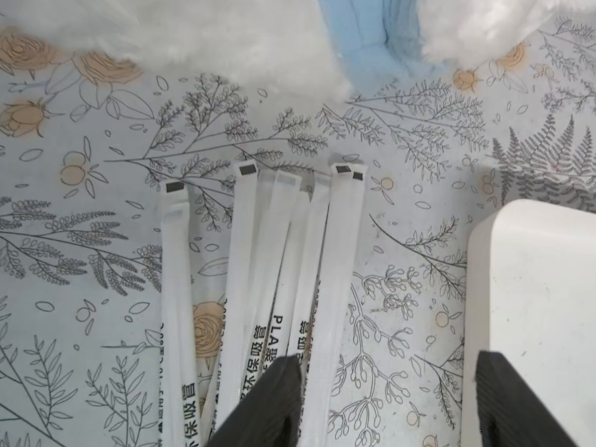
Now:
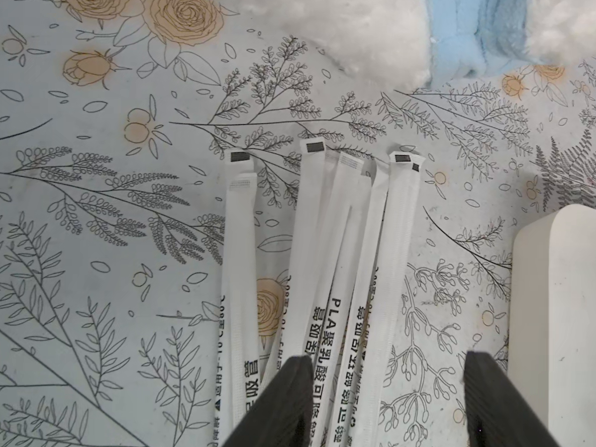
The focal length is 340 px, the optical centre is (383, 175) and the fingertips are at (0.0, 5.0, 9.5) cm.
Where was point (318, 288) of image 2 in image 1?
[258, 308]
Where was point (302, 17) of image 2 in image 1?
[181, 58]
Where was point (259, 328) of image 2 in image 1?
[199, 351]
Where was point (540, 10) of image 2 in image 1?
[428, 18]
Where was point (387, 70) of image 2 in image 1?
[301, 89]
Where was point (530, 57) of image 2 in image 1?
[433, 63]
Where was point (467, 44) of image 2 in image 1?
[378, 54]
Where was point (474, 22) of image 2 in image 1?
[380, 32]
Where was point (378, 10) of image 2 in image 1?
[266, 38]
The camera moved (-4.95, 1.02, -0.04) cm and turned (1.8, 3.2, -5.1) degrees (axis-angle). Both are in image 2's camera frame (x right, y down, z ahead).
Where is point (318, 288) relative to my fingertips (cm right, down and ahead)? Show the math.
In image 1: (258, 308)
Lens distortion: small
Without the rotation = (258, 308) rotated by (-1.8, -3.2, 5.1) degrees = (222, 311)
Shift in x = 222 - 318 = -96 px
Pixels from centre = 222 - 383 = -161 px
Depth = (focal length * move right - pixels from centre * move ahead) / shift = (340 * (-4.95) - (-161) * (-0.04)) / (-96) = (-1683 - 6.44) / (-96) = -1689.44 / (-96) = 17.6 cm
Right of the camera ~ -3.4 cm
Down from the camera ~ 5.5 cm
Offset = (right, down, depth) - fingertips = (-3.4, 5.5, 17.6) - (0.0, 5.0, 9.5) = (-3.4, 0.5, 8.1) cm
Would the fingertips close on that exact spot? no
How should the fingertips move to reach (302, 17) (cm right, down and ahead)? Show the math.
In image 1: (181, 58)
Lens distortion: small
Without the rotation = (181, 58) rotated by (-1.8, -3.2, 5.1) degrees = (168, 47)
Shift in x = 168 - 302 = -134 px
Pixels from centre = 168 - 383 = -215 px
Depth = (focal length * move right - pixels from centre * move ahead) / shift = (340 * (-4.95) - (-215) * (-0.04)) / (-134) = (-1683 - 8.6) / (-134) = -1691.6 / (-134) = 12.6 cm
Right of the camera ~ -3.0 cm
Down from the camera ~ -5.5 cm
Offset = (right, down, depth) - fingertips = (-3.0, -5.5, 12.6) - (0.0, 5.0, 9.5) = (-3.0, -10.5, 3.1) cm
Would the fingertips close on that exact spot? no
